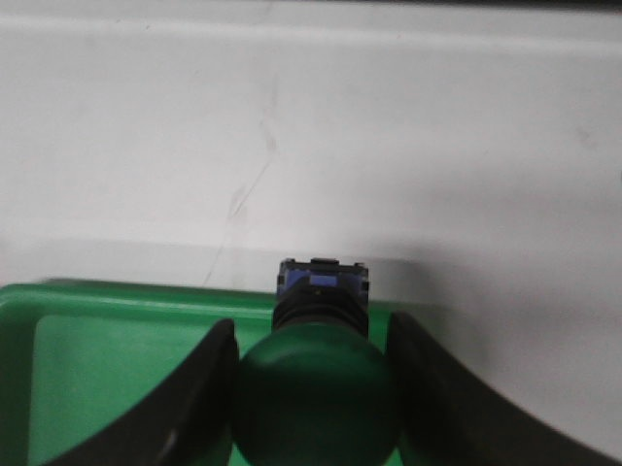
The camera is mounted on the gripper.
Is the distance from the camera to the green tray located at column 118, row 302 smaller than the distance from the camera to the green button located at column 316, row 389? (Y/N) N
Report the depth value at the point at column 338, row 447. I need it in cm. 10
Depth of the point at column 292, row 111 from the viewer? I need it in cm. 28
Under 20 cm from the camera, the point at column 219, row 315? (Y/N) N
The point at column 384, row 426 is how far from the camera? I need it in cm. 10
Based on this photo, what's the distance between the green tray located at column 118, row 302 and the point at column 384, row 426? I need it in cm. 19
